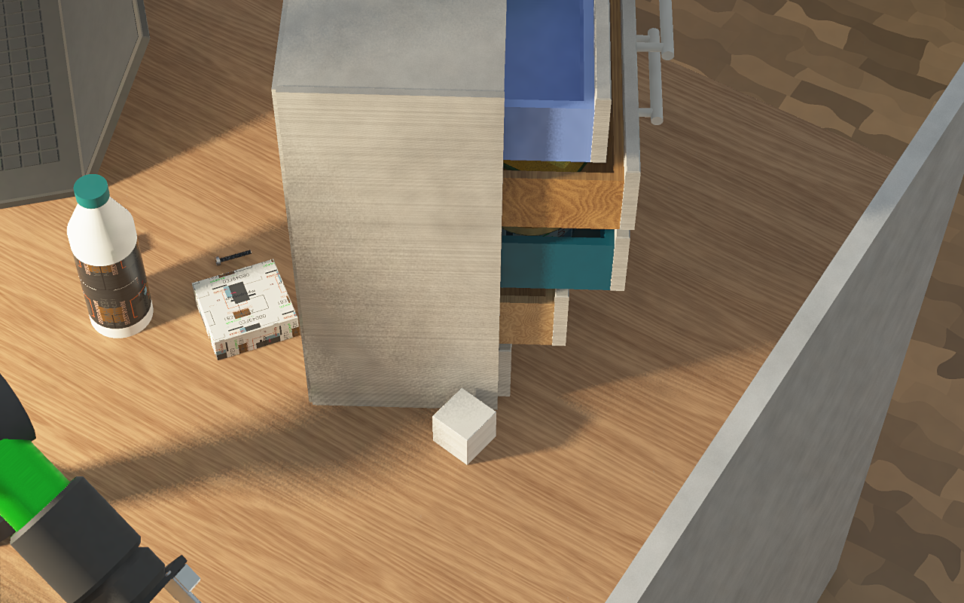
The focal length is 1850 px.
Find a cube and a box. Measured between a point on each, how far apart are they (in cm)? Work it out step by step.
Cube: pixel (464, 426), depth ≈ 166.6 cm
Box: pixel (245, 309), depth ≈ 175.8 cm
Gap across the image ≈ 23.3 cm
Depth gap = 175.8 - 166.6 = 9.2 cm
Straight-line distance = √(gap across the image² + depth gap²) = √(23.3² + 9.2²) = 25.1 cm
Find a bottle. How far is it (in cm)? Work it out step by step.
Location: (108, 261)
Edge pixels: (75, 263), (139, 247)
Apparent span = √((139 - 75)² + (263 - 247)²) = 66 px
Actual span ≈ 6.0 cm
Depth = focal length × actual span / apparent span = 1850 × 6.0 / 66 = 168.2 cm
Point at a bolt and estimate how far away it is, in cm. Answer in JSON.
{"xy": [231, 257], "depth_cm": 182.7}
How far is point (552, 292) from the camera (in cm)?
162.2
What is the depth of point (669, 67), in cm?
199.7
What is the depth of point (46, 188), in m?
1.872
